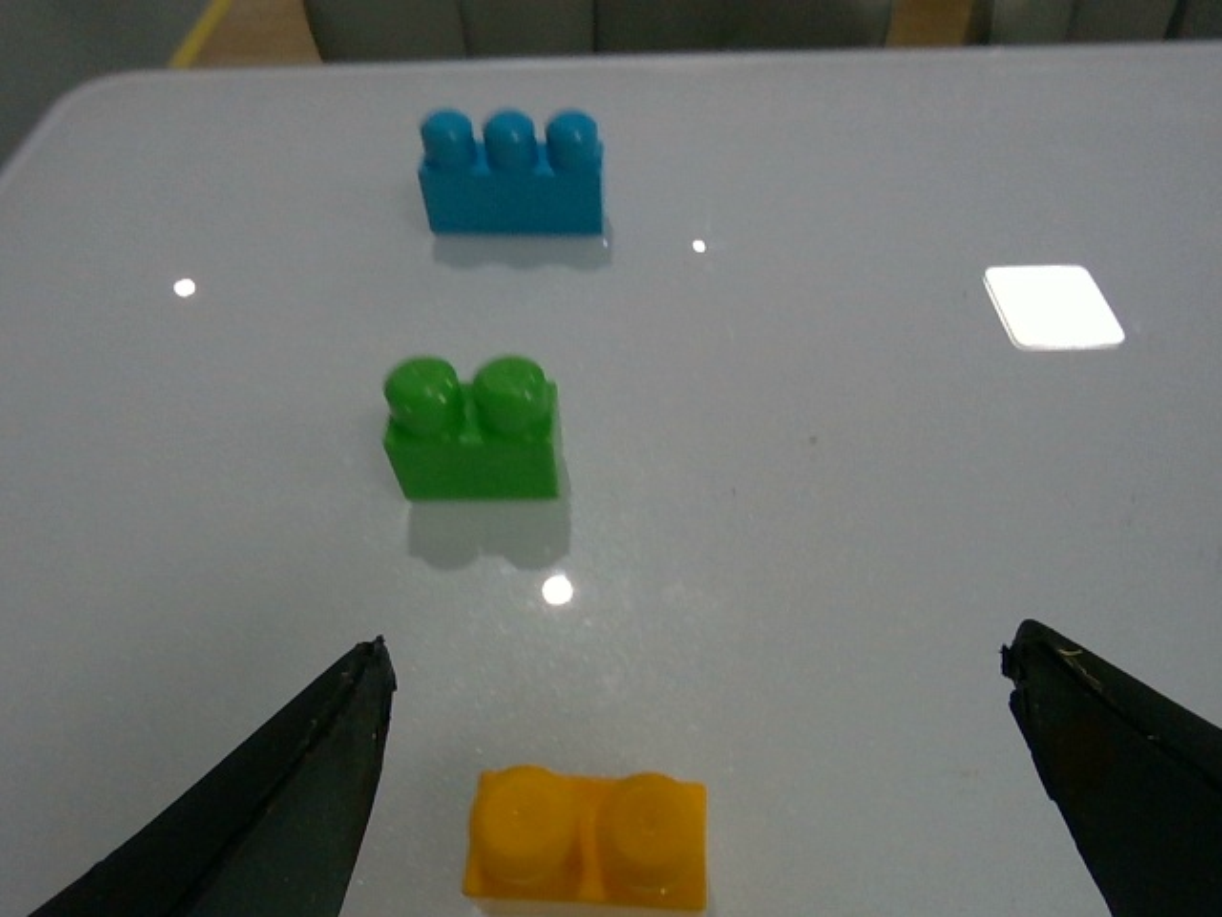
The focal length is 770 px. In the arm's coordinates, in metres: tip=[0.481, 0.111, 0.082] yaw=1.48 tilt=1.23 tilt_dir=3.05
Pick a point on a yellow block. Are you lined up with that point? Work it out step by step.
Yellow block: pixel (589, 837)
Going straight down, the gripper lands at: (634, 843)
Error right in the image: about -0.010 m
Error up in the image: about 0.003 m
Image right, in the arm's axes = (cos(yaw), sin(yaw)) = (cos(1.48), sin(1.48)) = (0.091, 0.996)
Image up, in the arm's axes = (-sin(yaw), cos(yaw)) = (-0.996, 0.091)
Move = error right * image right + error up * image up = -0.010 * (0.091, 0.996) + 0.003 * (-0.996, 0.091) = (-0.004, -0.010) m
New position = tip + move = (0.481, 0.111) + (-0.004, -0.010) = (0.477, 0.101) m
Length of the move = sqrt((-0.004)^2 + (-0.010)^2) = 0.011 m
Lined up (within 0.02 m)? 0.011 < 0.02, so yes
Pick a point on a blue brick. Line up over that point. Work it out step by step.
Blue brick: pixel (510, 172)
Going straight down, the gripper lands at: (634, 843)
Error right in the image: about -0.059 m
Error up in the image: about 0.322 m
Image right, in the arm's axes = (cos(yaw), sin(yaw)) = (cos(1.48), sin(1.48)) = (0.091, 0.996)
Image up, in the arm's axes = (-sin(yaw), cos(yaw)) = (-0.996, 0.091)
Move = error right * image right + error up * image up = -0.059 * (0.091, 0.996) + 0.322 * (-0.996, 0.091) = (-0.326, -0.029) m
New position = tip + move = (0.481, 0.111) + (-0.326, -0.029) = (0.155, 0.082) m
Length of the move = sqrt((-0.326)^2 + (-0.029)^2) = 0.327 m
Lined up to begin with (within 0.02 m)? 0.327 >= 0.02, so no
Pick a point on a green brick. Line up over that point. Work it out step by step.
Green brick: pixel (472, 432)
Going straight down, the gripper lands at: (634, 843)
Error right in the image: about -0.057 m
Error up in the image: about 0.145 m
Image right, in the arm's axes = (cos(yaw), sin(yaw)) = (cos(1.48), sin(1.48)) = (0.091, 0.996)
Image up, in the arm's axes = (-sin(yaw), cos(yaw)) = (-0.996, 0.091)
Move = error right * image right + error up * image up = -0.057 * (0.091, 0.996) + 0.145 * (-0.996, 0.091) = (-0.150, -0.044) m
New position = tip + move = (0.481, 0.111) + (-0.150, -0.044) = (0.331, 0.067) m
Length of the move = sqrt((-0.150)^2 + (-0.044)^2) = 0.156 m
Lined up to begin with (within 0.02 m)? 0.156 >= 0.02, so no
